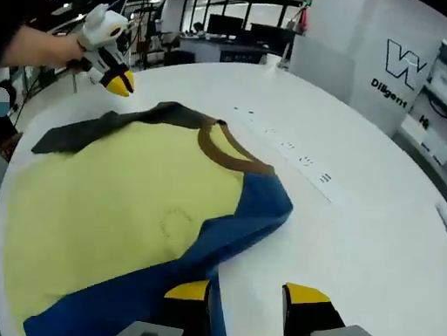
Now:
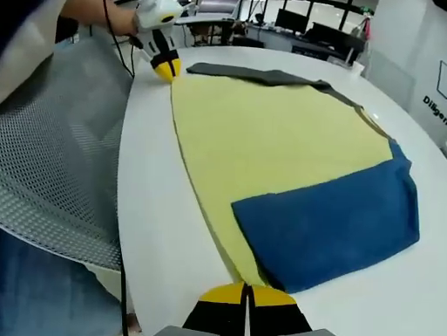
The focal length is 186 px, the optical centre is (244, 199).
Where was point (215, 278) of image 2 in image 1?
out of view
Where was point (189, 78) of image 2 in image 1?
[25, 166]
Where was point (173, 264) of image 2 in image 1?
out of view
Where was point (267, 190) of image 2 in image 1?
out of view
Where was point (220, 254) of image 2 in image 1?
out of view
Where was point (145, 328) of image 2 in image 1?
out of view
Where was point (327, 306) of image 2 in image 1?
out of view
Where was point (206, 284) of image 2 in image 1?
out of view
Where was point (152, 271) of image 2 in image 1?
out of view
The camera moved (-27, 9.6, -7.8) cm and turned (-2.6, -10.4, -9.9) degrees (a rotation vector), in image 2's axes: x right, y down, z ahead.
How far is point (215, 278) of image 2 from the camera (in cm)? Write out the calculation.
In image 1: out of view, so can't triangulate
Depth by eye ≈ 12.4 cm
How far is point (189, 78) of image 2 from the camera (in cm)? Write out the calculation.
In image 1: (25, 166)
Lens distortion: too large to triangulate
Depth by eye ≈ 30.2 cm
